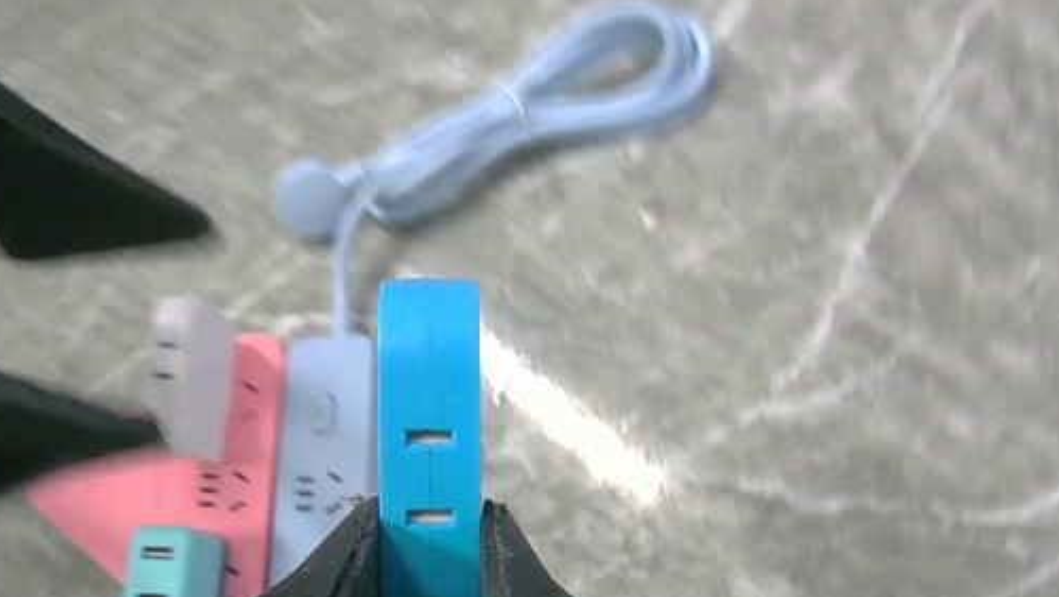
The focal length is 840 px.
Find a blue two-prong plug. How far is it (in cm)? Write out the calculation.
Position in the image: (175, 574)
Edge pixels: (129, 574), (221, 584)
Size in the image = sqrt((221 - 129)^2 + (584 - 574)^2) = 93 px
Actual size: about 3.9 cm
Depth = focal length * actual size / size in the image = 840 * 3.9 / 93 = 35.2 cm
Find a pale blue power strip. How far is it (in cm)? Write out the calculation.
Position in the image: (429, 317)
Edge pixels: (381, 465), (480, 464)
Size in the image = sqrt((480 - 381)^2 + (465 - 464)^2) = 99 px
Actual size: about 1.6 cm
Depth = focal length * actual size / size in the image = 840 * 1.6 / 99 = 13.6 cm
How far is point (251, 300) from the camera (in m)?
0.44
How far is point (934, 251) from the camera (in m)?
0.35
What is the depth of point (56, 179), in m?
0.26
